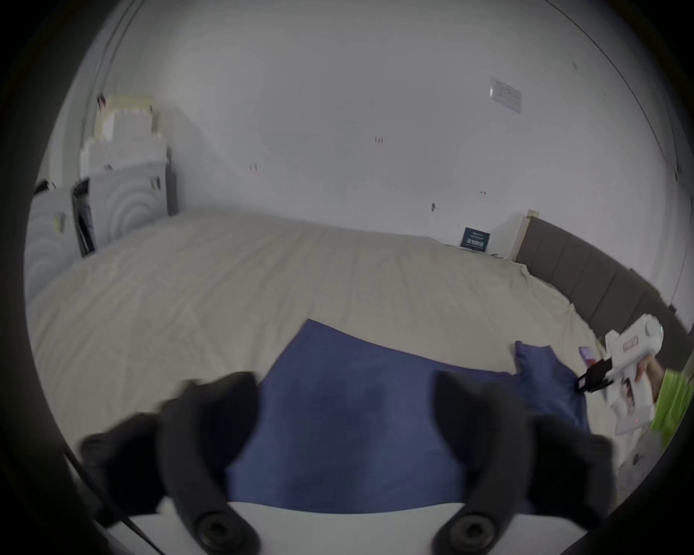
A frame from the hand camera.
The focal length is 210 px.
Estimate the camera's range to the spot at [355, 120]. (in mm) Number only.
835
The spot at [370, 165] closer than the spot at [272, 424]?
No
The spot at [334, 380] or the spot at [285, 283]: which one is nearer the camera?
spot at [334, 380]
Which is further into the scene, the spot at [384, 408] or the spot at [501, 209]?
spot at [501, 209]
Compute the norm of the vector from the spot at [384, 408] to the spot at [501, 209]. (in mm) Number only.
1228
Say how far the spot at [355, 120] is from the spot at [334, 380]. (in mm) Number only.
1063
